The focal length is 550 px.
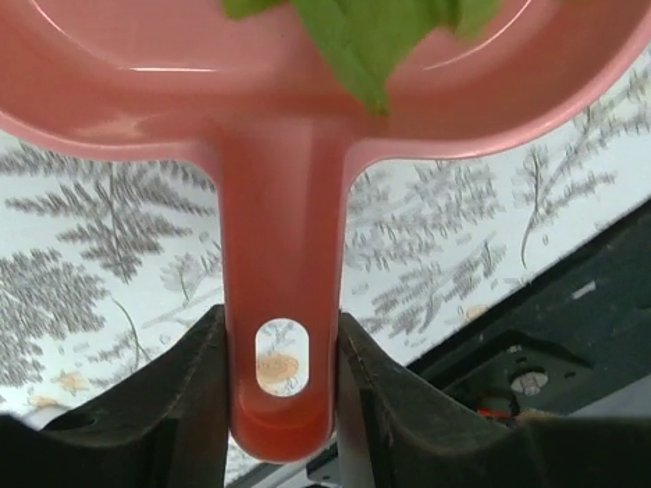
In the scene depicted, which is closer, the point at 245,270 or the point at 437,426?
the point at 437,426

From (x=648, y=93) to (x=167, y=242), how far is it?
16.5 centimetres

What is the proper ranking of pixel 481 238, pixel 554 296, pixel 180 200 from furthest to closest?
pixel 554 296 > pixel 481 238 > pixel 180 200

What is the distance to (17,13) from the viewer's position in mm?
117

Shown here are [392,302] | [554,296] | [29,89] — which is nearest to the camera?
[29,89]

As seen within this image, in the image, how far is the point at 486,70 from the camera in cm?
12.7

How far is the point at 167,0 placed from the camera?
0.411ft

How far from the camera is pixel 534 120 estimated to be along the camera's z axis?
4.16 inches

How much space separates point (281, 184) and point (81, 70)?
0.184 ft

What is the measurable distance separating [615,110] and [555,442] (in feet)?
0.56

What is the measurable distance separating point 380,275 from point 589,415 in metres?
0.23

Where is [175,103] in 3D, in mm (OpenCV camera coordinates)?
(-34, -32, 123)

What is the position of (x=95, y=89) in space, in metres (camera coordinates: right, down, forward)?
(-0.053, -0.035, 0.122)

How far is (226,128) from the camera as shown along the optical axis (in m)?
0.11

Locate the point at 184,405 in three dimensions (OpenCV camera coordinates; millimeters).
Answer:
(-21, 24, 80)

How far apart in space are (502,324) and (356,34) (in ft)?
0.65

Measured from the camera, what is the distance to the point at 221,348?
0.367ft

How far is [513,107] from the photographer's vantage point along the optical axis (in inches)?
4.46

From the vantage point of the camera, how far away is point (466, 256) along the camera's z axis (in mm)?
223

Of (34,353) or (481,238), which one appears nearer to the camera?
(481,238)

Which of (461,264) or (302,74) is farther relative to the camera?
(461,264)

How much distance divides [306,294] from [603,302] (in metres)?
0.20

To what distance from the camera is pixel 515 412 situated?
1.094ft
